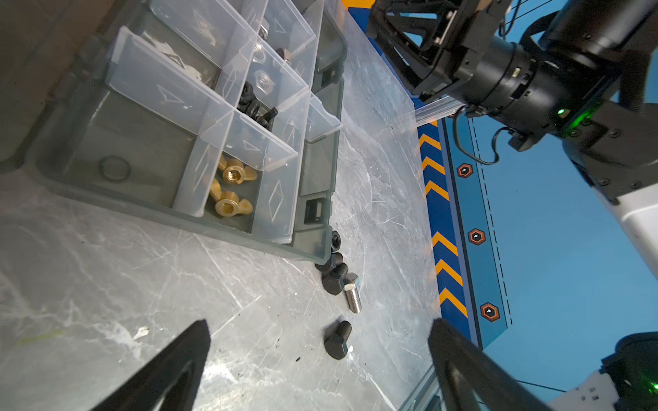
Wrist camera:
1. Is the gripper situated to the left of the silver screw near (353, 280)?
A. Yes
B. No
A
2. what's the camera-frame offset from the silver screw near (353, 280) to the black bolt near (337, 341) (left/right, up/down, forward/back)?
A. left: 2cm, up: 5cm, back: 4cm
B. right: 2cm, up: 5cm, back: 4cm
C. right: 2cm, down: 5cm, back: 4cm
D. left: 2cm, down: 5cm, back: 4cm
D
